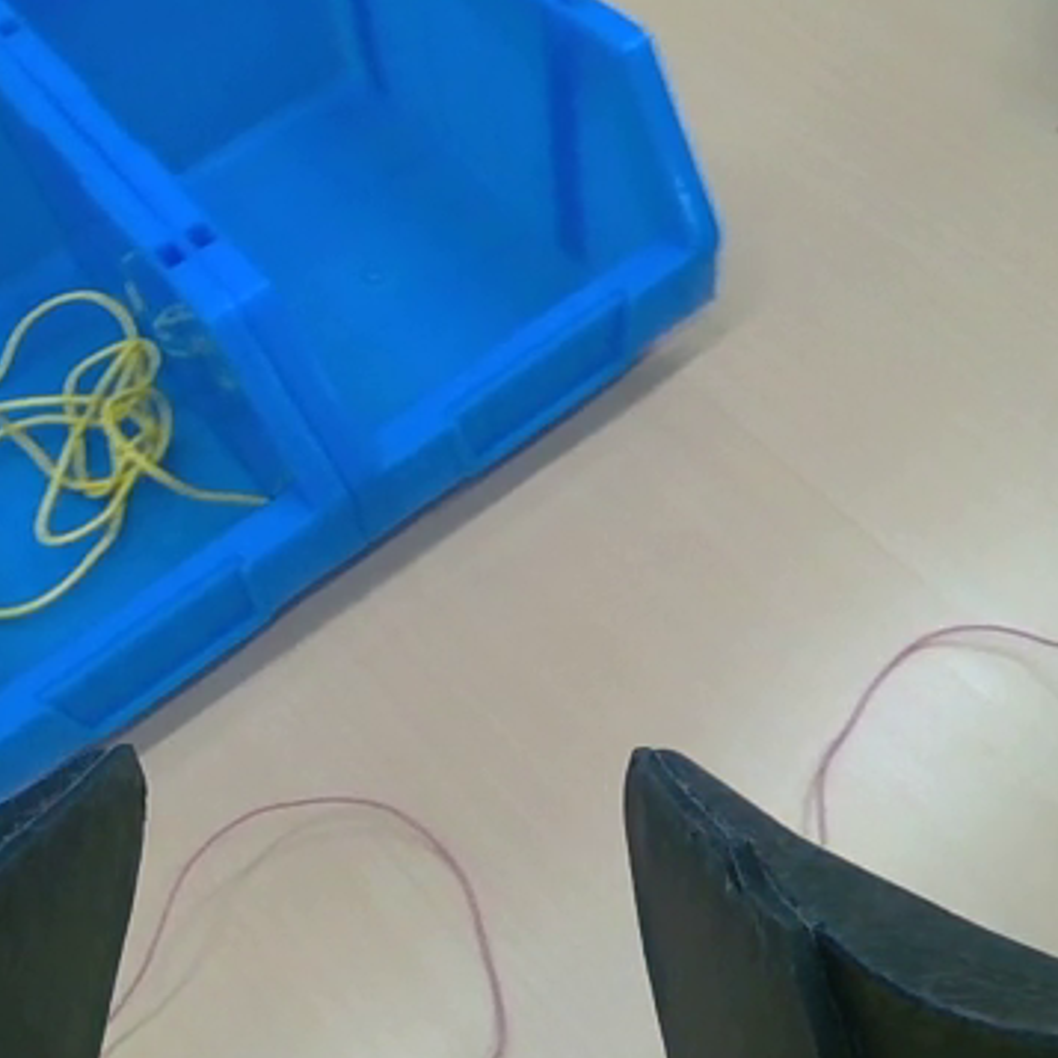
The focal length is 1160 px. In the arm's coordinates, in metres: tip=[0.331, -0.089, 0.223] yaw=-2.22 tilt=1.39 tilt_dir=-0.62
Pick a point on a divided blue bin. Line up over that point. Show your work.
Divided blue bin: at (363, 152)
Spot straight below the gripper: (538, 1044)
Offset right in the picture ≈ -0.054 m
Offset up in the picture ≈ 0.364 m
Picture right, in the arm's axes = (cos(yaw), sin(yaw)) = (cos(-2.22), sin(-2.22)) = (-0.605, -0.797)
Picture up, in the arm's axes = (-sin(yaw), cos(yaw)) = (0.797, -0.605)
Move = offset right · picture right + offset up · picture up = -0.054 · (-0.605, -0.797) + 0.364 · (0.797, -0.605) = (0.323, -0.177) m
Target = tip + move = (0.331, -0.089) + (0.323, -0.177) = (0.654, -0.266) m
Length of the move = √(0.323² + (-0.177)²) = 0.368 m
Lined up before the move (within 0.02 m)? 0.368 ≥ 0.02, so no
